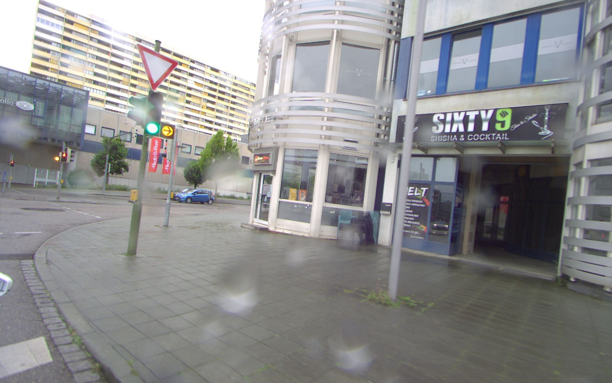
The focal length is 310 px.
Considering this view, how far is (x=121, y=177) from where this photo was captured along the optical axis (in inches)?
1946

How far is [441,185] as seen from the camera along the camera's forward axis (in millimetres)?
9966

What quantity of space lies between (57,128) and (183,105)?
1669 inches

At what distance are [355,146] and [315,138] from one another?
158 centimetres

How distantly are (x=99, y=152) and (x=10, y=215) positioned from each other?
125 feet

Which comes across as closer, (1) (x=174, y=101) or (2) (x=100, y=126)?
(1) (x=174, y=101)

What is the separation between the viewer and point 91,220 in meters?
10.8

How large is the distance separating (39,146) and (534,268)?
2172 inches

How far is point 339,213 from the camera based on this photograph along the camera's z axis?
11.7 meters

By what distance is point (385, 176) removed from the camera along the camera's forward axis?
12.2 metres

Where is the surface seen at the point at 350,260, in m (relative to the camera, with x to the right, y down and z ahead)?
(1.06, 1.44, 7.79)

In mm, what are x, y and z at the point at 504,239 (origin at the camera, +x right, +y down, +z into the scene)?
(10020, 1940, 16029)

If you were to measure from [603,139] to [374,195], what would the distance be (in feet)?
21.5

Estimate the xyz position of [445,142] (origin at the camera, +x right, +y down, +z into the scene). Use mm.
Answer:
(3905, -1573, 8869)

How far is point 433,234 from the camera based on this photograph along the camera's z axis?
10.2 metres

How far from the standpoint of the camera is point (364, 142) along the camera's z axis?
11.8 meters

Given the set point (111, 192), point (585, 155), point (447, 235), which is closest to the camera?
point (585, 155)

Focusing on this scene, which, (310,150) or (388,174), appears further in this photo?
(310,150)

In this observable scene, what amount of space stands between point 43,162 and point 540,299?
5540 cm

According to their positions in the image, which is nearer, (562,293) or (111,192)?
(562,293)

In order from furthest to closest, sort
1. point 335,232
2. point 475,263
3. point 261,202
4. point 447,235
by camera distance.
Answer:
point 261,202 → point 335,232 → point 447,235 → point 475,263

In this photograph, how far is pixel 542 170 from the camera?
12332 millimetres

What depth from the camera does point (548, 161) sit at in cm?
982
